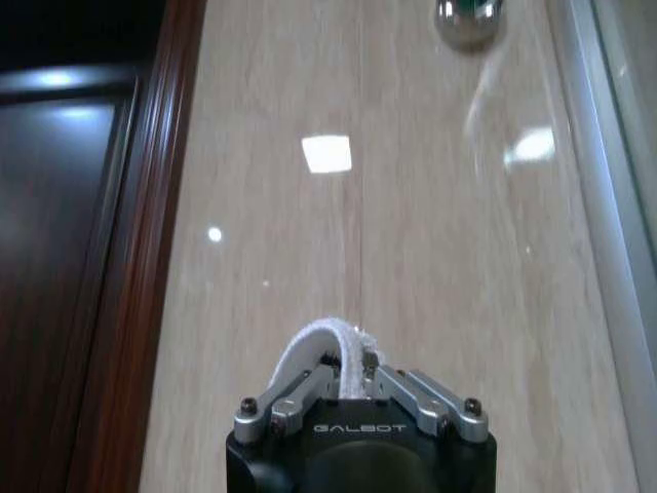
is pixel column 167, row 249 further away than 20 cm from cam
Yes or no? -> yes
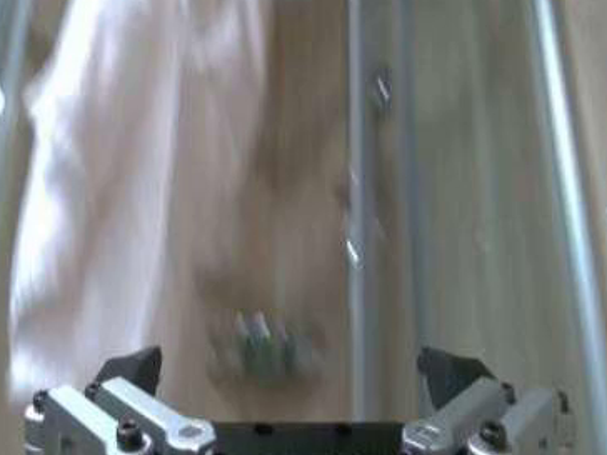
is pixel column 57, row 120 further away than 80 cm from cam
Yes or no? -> no
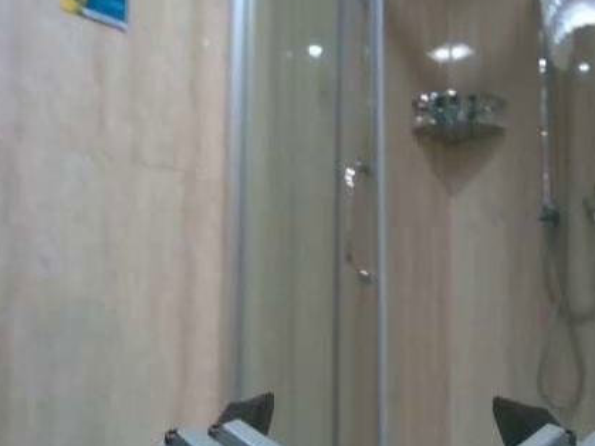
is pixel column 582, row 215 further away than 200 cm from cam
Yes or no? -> no
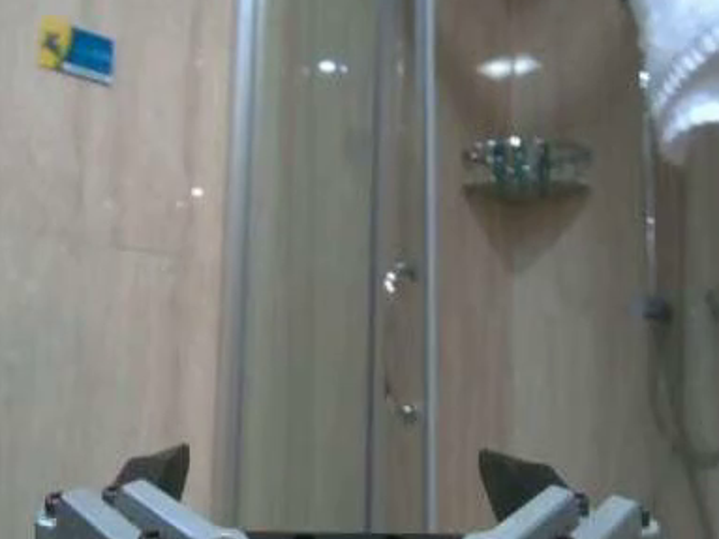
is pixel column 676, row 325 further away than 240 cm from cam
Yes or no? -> no
